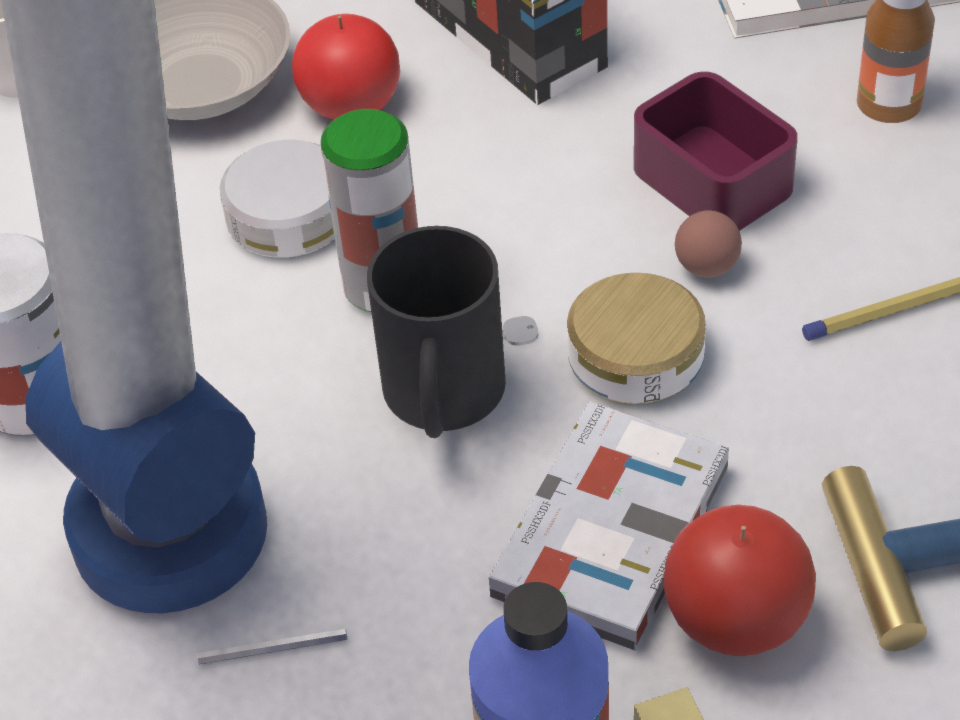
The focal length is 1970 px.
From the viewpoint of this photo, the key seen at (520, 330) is 1.25 meters away.
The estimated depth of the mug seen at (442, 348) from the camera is 1.15 meters.
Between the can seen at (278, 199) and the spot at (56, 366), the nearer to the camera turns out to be the spot at (56, 366).
